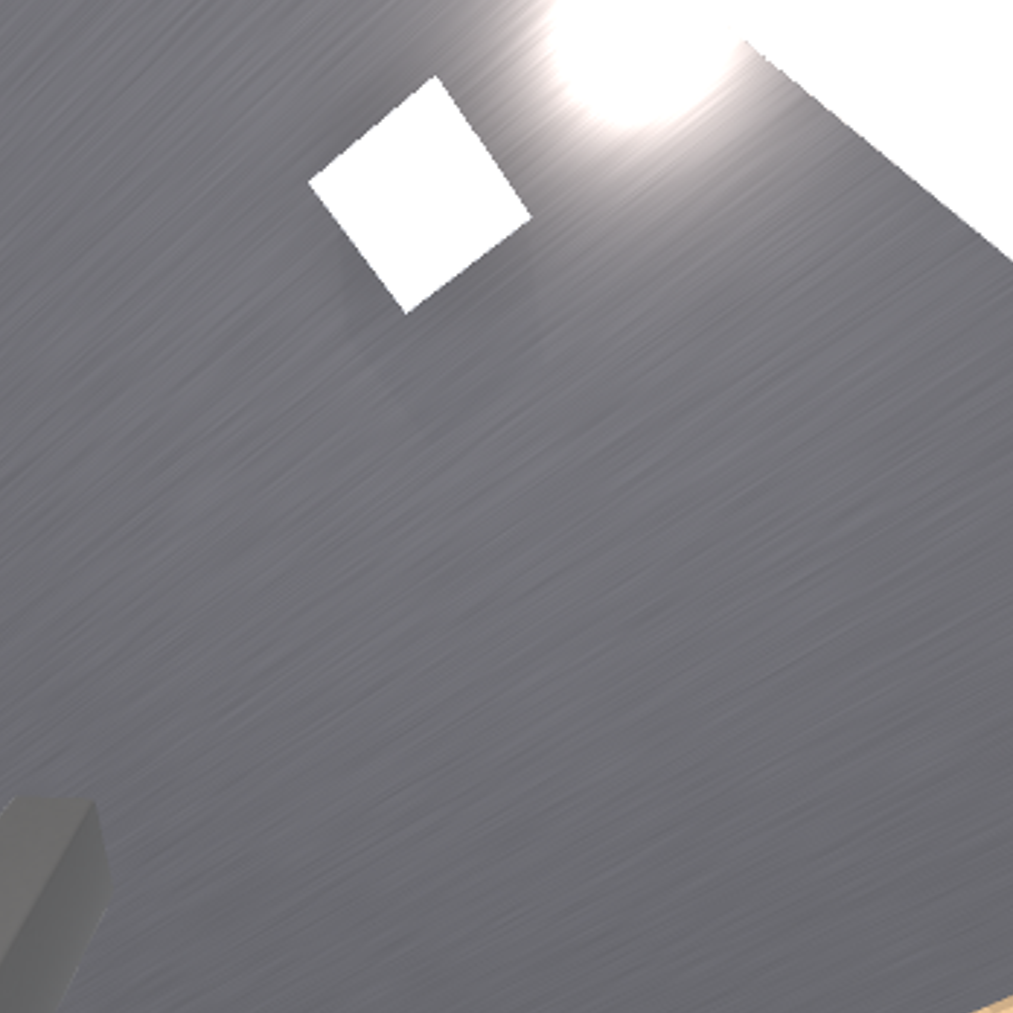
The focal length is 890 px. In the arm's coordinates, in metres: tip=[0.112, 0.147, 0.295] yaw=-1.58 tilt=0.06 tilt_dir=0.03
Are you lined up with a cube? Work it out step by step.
Cube: pixel (420, 196)
Going straight down, the gripper lands at: (513, 343)
Error right in the picture ≈ -0.033 m
Error up in the picture ≈ 0.055 m
Picture right, in the arm's axes = (cos(yaw), sin(yaw)) = (cos(-1.58), sin(-1.58)) = (-0.009, -1.000)
Picture up, in the arm's axes = (-sin(yaw), cos(yaw)) = (1.000, -0.009)
Move = error right × picture right + error up × picture up = -0.033 × (-0.009, -1.000) + 0.055 × (1.000, -0.009) = (0.055, 0.033) m
Target = tip + move = (0.112, 0.147) + (0.055, 0.033) = (0.167, 0.180) m
Length of the move = √(0.055² + 0.033²) = 0.064 m
Lined up (within 0.02 m)? 0.064 ≥ 0.02, so no
